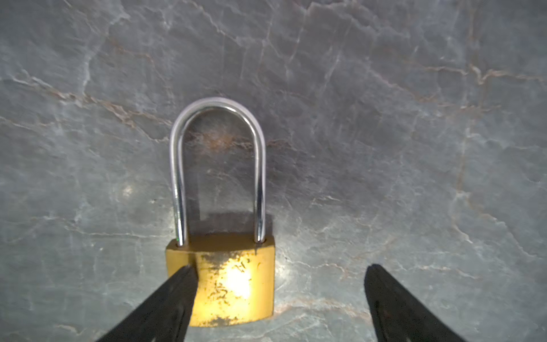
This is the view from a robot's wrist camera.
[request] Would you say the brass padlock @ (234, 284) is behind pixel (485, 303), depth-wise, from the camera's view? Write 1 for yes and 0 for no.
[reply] 0
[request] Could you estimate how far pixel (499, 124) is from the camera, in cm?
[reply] ~11.8 cm
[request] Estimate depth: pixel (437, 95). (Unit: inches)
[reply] ~4.3 in
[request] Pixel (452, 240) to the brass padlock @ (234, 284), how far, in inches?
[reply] ~5.9 in
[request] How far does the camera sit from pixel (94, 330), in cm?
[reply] ~11.8 cm
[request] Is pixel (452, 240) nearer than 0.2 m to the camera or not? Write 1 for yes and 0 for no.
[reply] 1
